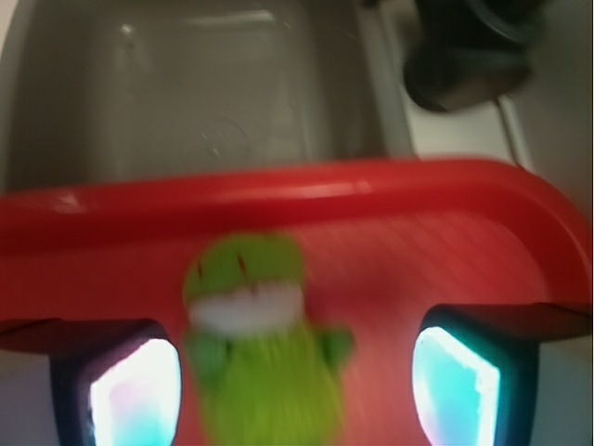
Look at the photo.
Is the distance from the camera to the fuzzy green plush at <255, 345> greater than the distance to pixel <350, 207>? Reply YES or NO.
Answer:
NO
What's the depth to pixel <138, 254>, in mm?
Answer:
roughly 108 millimeters
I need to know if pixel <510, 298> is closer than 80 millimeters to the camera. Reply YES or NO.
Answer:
NO
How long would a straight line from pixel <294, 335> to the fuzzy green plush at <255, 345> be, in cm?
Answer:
roughly 1.0 centimeters
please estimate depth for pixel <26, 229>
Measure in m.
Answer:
roughly 0.096 meters
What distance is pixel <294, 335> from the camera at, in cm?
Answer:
roughly 7.9 centimeters
